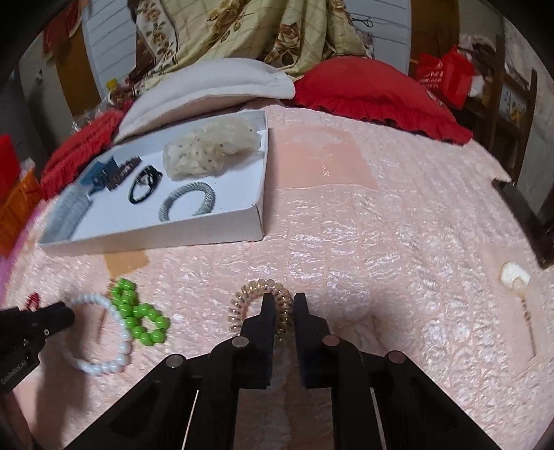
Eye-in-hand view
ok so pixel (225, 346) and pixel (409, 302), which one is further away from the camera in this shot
pixel (409, 302)
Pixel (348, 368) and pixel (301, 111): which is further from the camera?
pixel (301, 111)
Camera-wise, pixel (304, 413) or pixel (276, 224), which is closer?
pixel (304, 413)
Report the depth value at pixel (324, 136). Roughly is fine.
approx. 0.25 m
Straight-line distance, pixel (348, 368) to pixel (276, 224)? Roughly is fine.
approx. 0.12 m
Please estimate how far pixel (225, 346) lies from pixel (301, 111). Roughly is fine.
approx. 0.36 m
